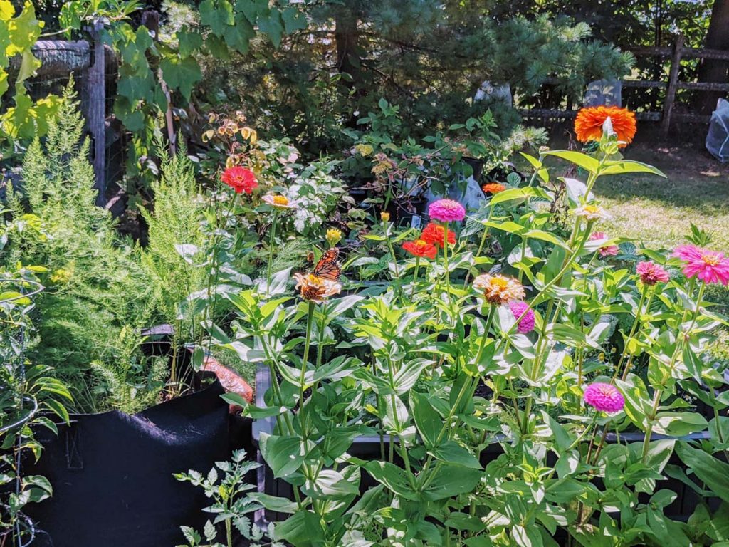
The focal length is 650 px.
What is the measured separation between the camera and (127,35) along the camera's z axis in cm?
239

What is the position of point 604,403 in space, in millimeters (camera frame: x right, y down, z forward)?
(403, 218, 1094)

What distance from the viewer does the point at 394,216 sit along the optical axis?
111 inches

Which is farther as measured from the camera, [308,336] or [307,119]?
[307,119]

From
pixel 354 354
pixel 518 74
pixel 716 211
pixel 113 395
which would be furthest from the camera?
pixel 716 211

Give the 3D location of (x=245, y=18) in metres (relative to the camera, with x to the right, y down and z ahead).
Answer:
(-0.49, -1.05, 2.69)

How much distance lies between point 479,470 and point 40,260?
1120 mm

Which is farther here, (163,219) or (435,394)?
(163,219)

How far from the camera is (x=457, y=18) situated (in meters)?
3.23

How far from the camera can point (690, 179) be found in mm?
6324

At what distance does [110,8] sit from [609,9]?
6874 mm

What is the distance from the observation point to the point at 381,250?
93.0 inches

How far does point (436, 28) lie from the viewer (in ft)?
10.7

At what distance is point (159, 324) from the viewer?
1749mm

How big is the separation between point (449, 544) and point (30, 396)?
2.84 ft

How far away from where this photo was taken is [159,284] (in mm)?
1553

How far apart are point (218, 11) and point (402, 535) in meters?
2.24

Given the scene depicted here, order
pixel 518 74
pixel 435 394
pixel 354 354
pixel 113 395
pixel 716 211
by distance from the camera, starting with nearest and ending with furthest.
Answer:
pixel 435 394
pixel 113 395
pixel 354 354
pixel 518 74
pixel 716 211

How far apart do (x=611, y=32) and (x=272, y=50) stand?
595 cm

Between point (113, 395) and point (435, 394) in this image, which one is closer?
point (435, 394)

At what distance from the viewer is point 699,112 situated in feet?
25.8

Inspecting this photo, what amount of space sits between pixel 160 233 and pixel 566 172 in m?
1.65

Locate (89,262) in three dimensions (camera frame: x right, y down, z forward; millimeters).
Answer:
(-661, -27, 1565)
